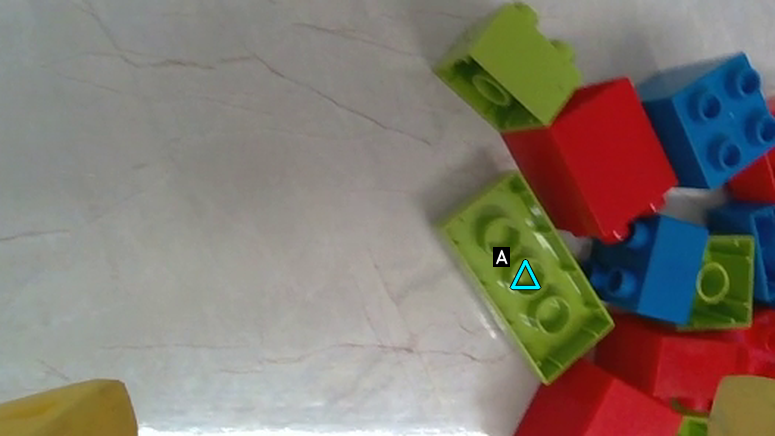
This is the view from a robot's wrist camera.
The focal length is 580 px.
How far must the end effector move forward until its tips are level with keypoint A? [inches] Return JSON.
{"value_in": 4}
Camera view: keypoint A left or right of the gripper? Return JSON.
{"value": "right"}
